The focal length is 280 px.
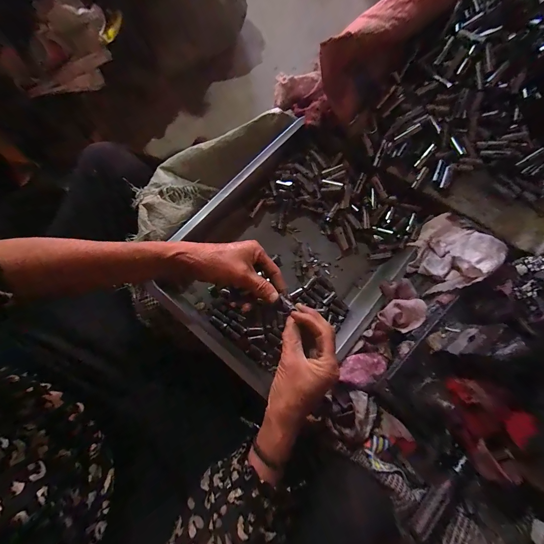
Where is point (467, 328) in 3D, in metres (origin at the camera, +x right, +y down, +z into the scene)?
(0.237, 0.069, 0.337)

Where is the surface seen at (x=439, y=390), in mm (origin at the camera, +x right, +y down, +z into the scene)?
(201, 142, 334)

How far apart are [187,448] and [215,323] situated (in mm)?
338

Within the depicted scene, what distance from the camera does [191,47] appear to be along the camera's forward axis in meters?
1.020

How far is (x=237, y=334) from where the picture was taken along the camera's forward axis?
398 mm

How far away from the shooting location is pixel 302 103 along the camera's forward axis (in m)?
0.460

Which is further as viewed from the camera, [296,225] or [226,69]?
[226,69]

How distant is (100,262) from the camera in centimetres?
30.3

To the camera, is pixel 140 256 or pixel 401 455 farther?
pixel 401 455

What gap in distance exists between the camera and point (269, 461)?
0.898ft

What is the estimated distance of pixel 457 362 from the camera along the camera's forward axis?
1.084ft

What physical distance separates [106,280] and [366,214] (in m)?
0.371

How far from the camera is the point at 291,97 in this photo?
0.456m

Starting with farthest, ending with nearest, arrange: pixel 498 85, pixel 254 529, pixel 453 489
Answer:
pixel 498 85
pixel 453 489
pixel 254 529

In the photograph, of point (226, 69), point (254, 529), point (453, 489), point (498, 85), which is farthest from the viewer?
point (226, 69)

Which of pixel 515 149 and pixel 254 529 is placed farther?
pixel 515 149

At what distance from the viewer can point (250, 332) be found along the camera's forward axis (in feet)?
1.315

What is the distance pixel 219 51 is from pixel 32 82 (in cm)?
63.9

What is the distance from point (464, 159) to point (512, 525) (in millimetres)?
465

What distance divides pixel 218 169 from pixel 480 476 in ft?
1.778

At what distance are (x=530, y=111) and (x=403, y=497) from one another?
534 mm

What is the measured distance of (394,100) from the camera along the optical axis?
40.6 cm

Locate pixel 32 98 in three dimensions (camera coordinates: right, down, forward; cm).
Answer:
(-66.5, -48.0, 77.2)
